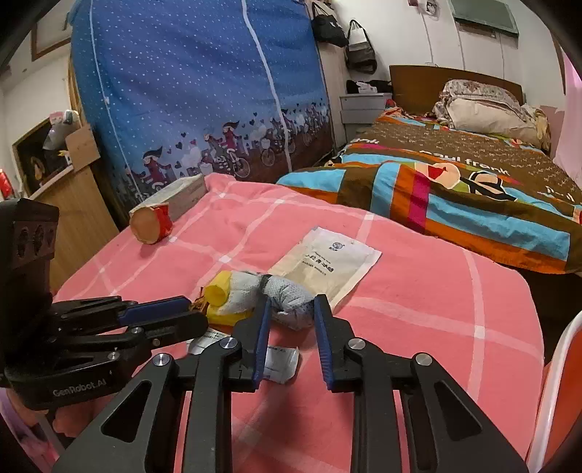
point x=320, y=253 behind point x=427, y=340 (depth):
66 millimetres.
distance from the grey wad at x=291, y=298 to point x=414, y=80:
2371 millimetres.
